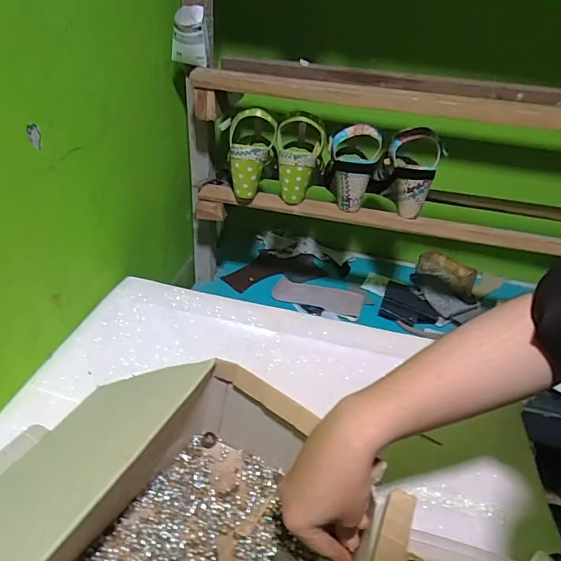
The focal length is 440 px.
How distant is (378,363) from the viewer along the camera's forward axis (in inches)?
24.02

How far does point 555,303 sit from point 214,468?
343mm

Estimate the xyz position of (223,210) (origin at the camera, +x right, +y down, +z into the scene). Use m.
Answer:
(-0.102, -0.124, 0.772)

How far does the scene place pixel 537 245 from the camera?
2.301ft

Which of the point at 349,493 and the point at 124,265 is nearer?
the point at 349,493

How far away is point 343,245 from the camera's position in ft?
3.750

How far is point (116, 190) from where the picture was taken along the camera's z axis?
0.636m

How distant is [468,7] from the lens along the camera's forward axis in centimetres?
80.2

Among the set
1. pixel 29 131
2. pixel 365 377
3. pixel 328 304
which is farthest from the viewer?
pixel 328 304

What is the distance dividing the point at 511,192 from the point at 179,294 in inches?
31.09

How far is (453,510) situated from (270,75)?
27.95 inches

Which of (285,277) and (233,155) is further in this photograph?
(285,277)

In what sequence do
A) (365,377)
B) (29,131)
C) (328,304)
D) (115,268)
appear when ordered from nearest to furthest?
(29,131) < (365,377) < (115,268) < (328,304)

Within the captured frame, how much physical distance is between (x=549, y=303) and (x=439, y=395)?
0.105 metres

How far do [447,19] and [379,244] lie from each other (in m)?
0.499

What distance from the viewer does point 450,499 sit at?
0.471 meters

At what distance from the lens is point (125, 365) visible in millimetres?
559

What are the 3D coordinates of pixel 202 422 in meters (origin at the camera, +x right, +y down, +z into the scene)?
(-0.085, 0.155, 0.480)

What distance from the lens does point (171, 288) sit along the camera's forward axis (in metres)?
0.686

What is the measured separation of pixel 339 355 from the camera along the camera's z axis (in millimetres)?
615

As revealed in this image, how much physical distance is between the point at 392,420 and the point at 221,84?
1.776 ft

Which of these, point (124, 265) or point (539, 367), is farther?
point (124, 265)

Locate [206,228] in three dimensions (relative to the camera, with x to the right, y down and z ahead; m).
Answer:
(-0.156, -0.110, 0.918)
